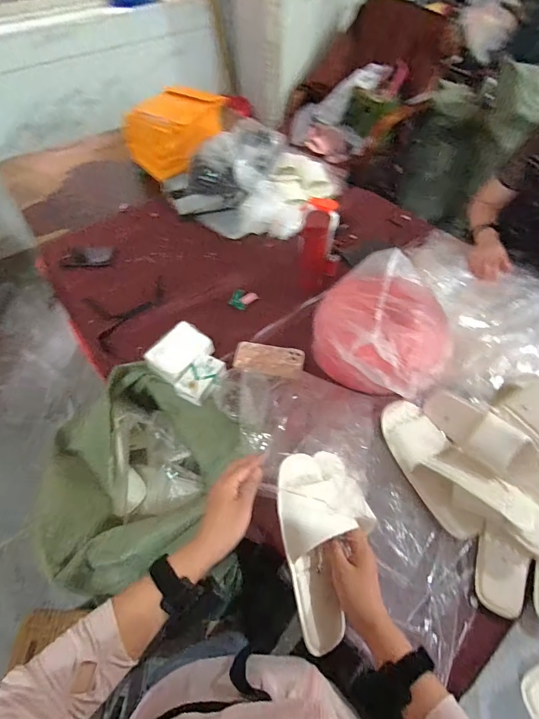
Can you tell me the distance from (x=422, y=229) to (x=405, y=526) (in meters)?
0.839

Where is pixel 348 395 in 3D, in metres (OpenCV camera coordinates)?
(0.170, 0.078, 0.804)

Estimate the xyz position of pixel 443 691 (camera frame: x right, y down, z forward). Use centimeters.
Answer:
(17.4, 33.1, 37.2)

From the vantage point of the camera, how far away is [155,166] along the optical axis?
1246mm

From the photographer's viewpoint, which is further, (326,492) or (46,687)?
(326,492)

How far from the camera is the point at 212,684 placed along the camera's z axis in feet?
1.274

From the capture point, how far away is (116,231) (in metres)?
1.156

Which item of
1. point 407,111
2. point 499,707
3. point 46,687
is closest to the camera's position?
point 46,687

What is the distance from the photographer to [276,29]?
63.26 inches

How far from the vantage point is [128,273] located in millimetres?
1047

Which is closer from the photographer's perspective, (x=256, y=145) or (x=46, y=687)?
(x=46, y=687)

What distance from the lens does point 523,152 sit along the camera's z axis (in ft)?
3.408

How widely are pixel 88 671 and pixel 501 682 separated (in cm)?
60.4

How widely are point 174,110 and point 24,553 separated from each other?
58.43 inches

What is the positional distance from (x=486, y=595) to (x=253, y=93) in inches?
82.47

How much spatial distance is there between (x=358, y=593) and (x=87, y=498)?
64.8cm

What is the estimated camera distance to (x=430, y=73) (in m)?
1.708

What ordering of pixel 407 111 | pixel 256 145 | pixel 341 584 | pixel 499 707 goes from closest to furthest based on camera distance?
1. pixel 341 584
2. pixel 499 707
3. pixel 256 145
4. pixel 407 111

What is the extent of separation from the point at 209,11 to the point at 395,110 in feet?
3.225

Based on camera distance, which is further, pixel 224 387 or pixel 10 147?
pixel 10 147

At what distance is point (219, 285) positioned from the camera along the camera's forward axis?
1.026 m

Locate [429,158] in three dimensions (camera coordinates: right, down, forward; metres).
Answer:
(0.762, -0.959, 1.777)

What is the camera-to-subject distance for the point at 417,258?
1039 mm
